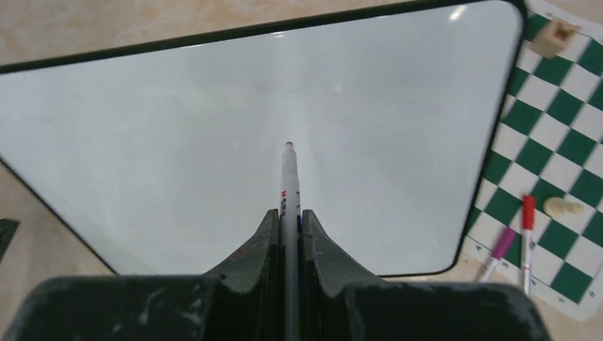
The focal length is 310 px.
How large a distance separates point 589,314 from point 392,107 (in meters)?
0.383

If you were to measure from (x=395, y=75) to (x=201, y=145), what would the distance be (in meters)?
0.157

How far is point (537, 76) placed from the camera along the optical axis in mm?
393

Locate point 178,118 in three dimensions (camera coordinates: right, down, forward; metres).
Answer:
(-0.094, -0.041, 0.234)

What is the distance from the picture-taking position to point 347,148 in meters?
0.246

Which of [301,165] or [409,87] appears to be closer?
[409,87]

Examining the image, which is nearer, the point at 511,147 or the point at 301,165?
the point at 301,165

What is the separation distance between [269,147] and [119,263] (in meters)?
0.268

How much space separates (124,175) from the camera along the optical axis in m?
0.275

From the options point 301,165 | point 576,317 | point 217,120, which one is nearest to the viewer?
point 217,120

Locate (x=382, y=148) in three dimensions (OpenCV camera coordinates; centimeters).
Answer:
(6.4, -1.9, 24.5)

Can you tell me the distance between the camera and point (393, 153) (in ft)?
0.812

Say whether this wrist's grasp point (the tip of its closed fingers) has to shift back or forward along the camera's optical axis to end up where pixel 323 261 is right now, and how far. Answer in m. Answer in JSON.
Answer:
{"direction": "back", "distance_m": 0.067}

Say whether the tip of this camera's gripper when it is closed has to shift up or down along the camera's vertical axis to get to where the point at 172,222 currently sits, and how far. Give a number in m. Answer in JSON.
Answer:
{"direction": "down", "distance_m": 0.031}

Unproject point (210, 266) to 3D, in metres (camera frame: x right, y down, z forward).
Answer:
(-0.110, 0.113, 0.369)

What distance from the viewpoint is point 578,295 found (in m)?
0.369

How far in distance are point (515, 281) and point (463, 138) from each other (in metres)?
0.258

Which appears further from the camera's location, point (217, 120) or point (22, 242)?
point (22, 242)

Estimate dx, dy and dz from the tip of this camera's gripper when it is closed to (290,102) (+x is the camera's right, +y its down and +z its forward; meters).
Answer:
(-0.004, -0.071, 0.072)

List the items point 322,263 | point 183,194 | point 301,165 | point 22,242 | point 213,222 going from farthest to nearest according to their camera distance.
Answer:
point 22,242, point 213,222, point 183,194, point 301,165, point 322,263

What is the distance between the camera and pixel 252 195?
28.5cm

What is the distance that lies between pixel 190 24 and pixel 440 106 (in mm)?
393

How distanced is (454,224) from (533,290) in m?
0.178

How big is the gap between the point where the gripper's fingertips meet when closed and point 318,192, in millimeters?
132

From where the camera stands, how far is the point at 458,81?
0.206 m

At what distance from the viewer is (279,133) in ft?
0.786

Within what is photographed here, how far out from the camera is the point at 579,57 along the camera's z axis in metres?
0.390
